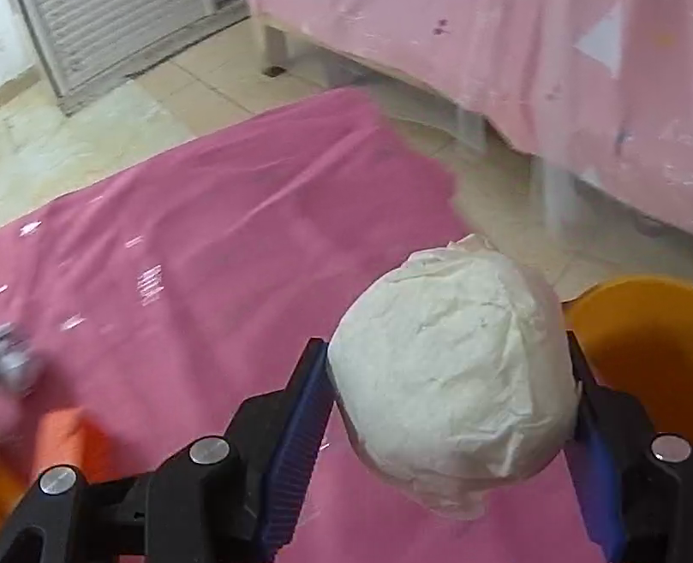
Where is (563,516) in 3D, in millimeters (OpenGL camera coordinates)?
(77, -91, -172)

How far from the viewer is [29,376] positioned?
22.6 cm

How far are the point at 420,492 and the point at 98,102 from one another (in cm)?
221.2

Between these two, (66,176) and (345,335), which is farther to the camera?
(66,176)

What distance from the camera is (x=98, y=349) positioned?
25.0 centimetres

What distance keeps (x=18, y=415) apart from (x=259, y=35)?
1708mm

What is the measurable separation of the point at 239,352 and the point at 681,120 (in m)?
0.910

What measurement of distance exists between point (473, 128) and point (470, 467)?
1.190 metres

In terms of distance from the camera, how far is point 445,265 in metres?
0.100

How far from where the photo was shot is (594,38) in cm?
82.0

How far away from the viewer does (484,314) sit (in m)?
0.088

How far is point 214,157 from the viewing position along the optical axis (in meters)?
0.322

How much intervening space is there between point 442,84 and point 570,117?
0.343m

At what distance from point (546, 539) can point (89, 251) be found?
28.0 centimetres

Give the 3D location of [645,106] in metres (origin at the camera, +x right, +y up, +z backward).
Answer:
(0.548, 0.319, -0.819)

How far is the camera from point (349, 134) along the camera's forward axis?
32.1cm

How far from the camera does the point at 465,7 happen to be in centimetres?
101.7

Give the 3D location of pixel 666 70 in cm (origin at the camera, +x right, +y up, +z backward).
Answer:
(56.8, 37.5, -76.2)

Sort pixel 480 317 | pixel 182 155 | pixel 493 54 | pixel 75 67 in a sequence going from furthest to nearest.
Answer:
1. pixel 75 67
2. pixel 493 54
3. pixel 182 155
4. pixel 480 317

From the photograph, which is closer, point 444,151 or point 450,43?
point 450,43

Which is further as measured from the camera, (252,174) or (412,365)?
(252,174)

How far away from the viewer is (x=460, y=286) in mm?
94

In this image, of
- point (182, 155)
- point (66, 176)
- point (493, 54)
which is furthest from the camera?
point (66, 176)
